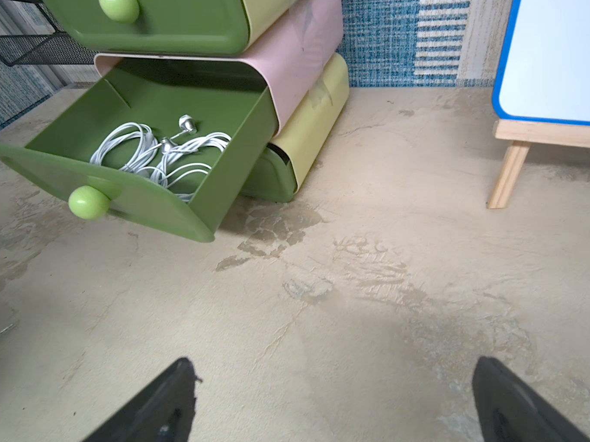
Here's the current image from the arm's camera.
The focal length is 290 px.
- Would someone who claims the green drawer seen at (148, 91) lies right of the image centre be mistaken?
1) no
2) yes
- 2
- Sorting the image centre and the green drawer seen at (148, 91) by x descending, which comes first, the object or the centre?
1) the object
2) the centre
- 2
